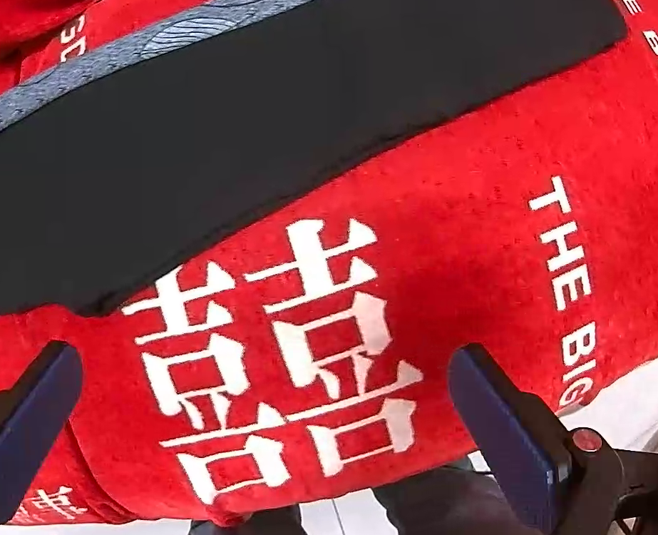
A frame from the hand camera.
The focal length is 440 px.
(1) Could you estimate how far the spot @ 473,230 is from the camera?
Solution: 339 mm
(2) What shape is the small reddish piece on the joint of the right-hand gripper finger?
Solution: Round, like a disc
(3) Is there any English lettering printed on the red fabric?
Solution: Yes, there is
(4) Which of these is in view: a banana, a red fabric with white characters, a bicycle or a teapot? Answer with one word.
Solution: Fabric
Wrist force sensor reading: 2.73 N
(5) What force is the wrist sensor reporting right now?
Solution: The wrist sensor is reporting a force of 2.73 N.
